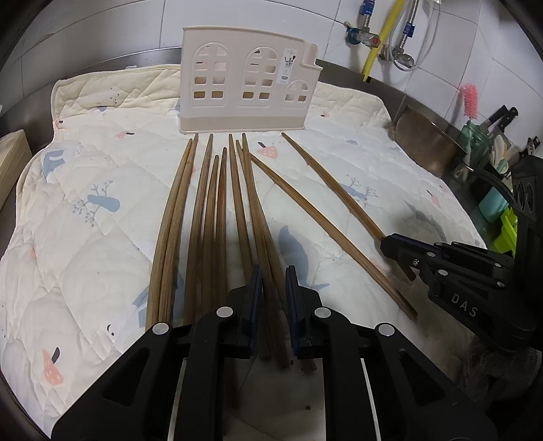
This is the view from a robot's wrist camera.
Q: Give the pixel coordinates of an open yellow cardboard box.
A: Not found.
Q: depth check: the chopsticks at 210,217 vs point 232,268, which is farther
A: chopsticks at 210,217
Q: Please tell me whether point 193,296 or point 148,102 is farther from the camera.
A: point 148,102
